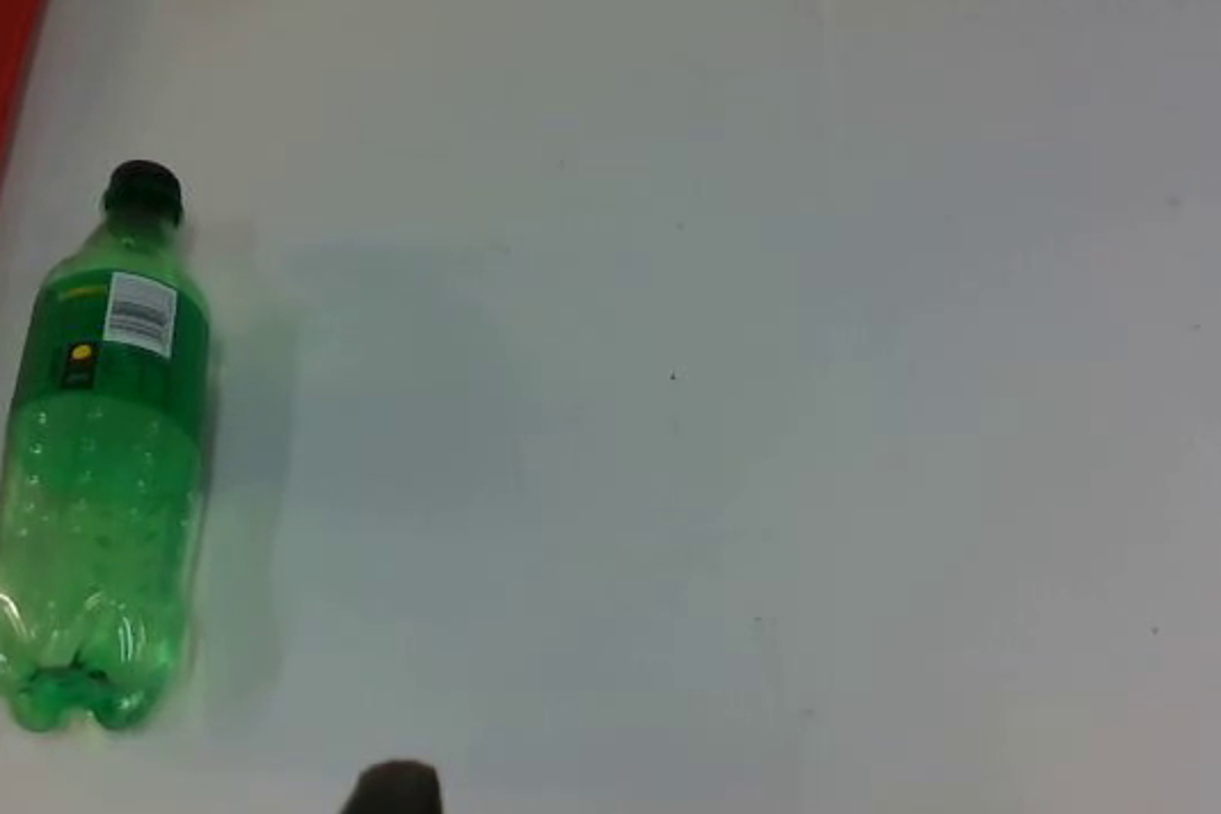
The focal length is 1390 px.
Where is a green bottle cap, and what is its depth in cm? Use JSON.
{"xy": [147, 184], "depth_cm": 56.0}
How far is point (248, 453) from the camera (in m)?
0.52
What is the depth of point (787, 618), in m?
0.46
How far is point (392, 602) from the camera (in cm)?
47.2
